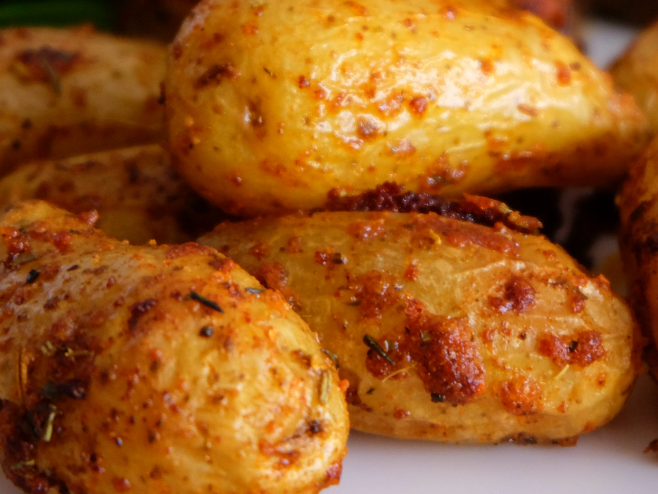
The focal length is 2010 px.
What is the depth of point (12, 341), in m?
0.24
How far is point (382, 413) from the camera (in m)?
0.25
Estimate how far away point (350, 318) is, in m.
0.25
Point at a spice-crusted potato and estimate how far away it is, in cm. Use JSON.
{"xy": [381, 93], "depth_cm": 26.3}
